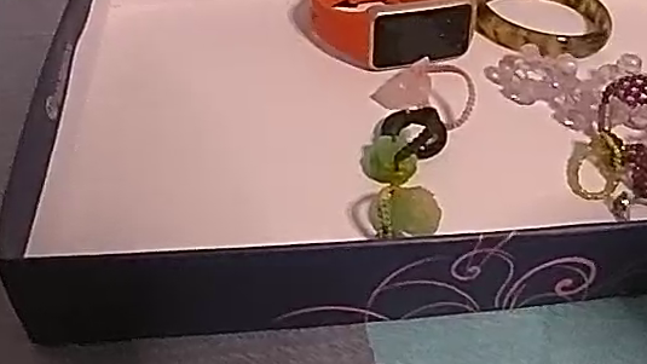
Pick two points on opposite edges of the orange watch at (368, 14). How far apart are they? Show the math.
Physical span ≈ 6.2 cm
Edge pixels: (309, 17), (474, 10)
Span in pixels = √((474 − 309)² + (17 − 10)²) = 165 px
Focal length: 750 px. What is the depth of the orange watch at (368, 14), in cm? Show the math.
Distance from the camera = focal length × physical span ÷ span in pixels = 750 × 6.2 ÷ 165 = 28.2 cm
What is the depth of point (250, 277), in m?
0.174
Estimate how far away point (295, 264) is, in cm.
17.3
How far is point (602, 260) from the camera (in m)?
0.187
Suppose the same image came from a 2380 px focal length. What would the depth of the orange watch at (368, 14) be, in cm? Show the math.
Distance from the camera = focal length × physical span ÷ span in pixels = 2380 × 6.2 ÷ 165 = 89.4 cm
